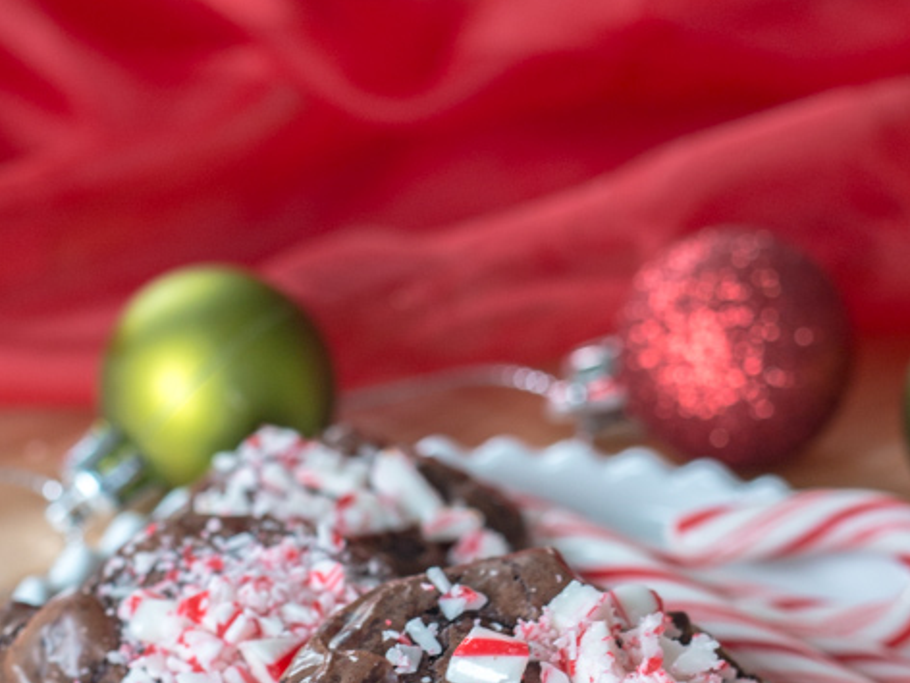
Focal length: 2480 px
Report the longest visible dimension of the green christmas ornament at [193, 384].
2 inches
the red ball ornament at [733, 346] broader than 0.93 inches
True or false?
true
